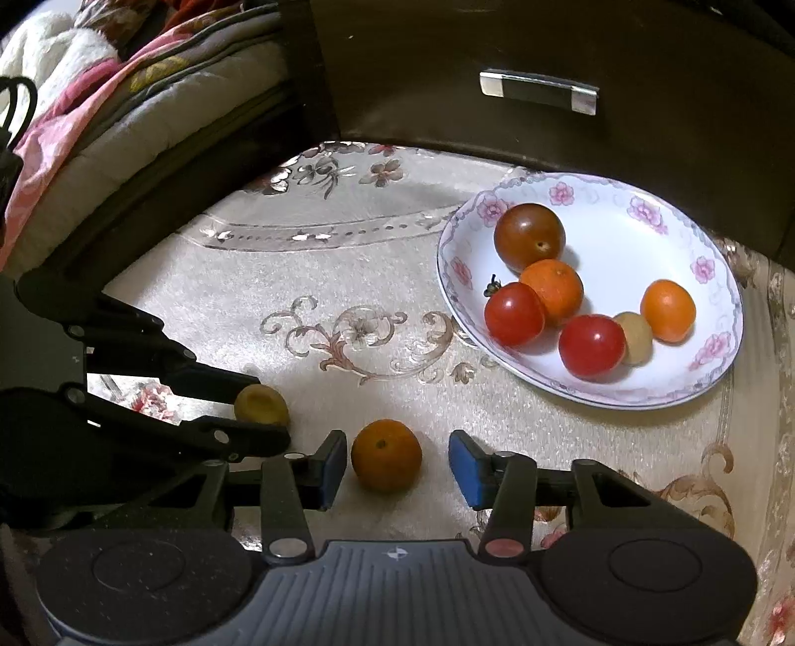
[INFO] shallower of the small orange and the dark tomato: The small orange
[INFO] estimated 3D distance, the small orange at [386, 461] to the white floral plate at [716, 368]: 15.4 cm
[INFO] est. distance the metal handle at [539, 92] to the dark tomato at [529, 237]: 12.7 cm
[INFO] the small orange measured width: 3.0 cm
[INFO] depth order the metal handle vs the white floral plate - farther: The metal handle
